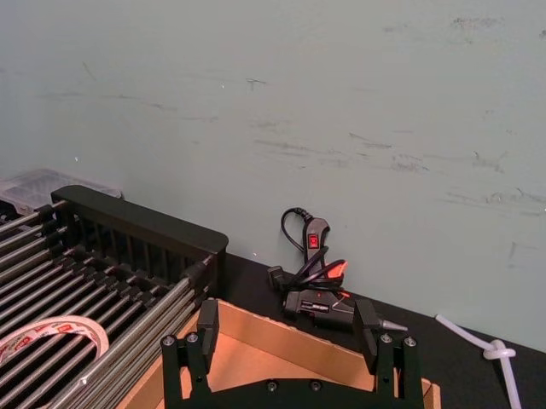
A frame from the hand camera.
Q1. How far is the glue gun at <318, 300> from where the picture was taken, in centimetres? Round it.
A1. The camera is 34 centimetres from the glue gun at <318, 300>.

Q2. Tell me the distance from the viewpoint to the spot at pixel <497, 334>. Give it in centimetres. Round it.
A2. 35 centimetres, roughly.

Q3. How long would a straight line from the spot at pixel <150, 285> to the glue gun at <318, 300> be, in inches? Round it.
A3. Around 7 inches.

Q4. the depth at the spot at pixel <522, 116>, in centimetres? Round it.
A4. About 26 centimetres from the camera.

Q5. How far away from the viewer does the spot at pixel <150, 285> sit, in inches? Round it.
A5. Estimated at 14 inches.

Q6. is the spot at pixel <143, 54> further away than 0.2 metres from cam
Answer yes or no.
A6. yes

